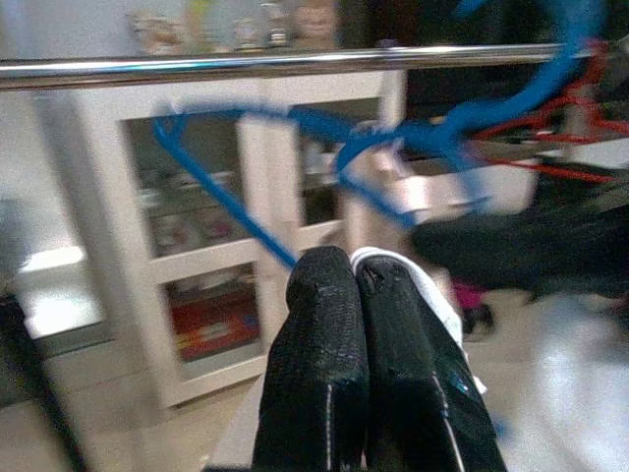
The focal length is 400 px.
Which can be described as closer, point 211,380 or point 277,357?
point 277,357

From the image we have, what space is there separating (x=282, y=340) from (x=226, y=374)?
3.595ft

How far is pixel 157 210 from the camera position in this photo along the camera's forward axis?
2.922ft

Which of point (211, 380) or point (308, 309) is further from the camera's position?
point (211, 380)

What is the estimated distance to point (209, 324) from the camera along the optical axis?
1.029 metres

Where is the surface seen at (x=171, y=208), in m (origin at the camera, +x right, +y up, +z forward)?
(-0.333, 0.059, 0.904)

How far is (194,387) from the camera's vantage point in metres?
1.031

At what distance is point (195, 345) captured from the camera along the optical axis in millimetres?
1032

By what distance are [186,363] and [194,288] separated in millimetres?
210

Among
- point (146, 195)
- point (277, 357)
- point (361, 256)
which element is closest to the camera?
point (277, 357)

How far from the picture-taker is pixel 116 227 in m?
0.832

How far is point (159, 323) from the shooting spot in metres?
0.923

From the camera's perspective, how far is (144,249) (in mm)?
863

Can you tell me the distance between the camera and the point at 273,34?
1076 millimetres

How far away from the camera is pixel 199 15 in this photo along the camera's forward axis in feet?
3.245

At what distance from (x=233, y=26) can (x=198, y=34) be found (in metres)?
0.102

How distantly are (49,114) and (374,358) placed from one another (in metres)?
1.205

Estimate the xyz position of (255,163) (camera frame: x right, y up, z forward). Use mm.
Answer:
(-141, 160, 897)

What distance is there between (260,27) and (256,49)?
63 millimetres

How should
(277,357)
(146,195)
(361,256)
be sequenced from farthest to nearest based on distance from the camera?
(146,195) > (361,256) > (277,357)

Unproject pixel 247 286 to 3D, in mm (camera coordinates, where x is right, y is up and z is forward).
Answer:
(-182, -133, 1028)

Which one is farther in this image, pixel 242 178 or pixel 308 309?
pixel 242 178

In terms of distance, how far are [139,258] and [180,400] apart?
0.412 m
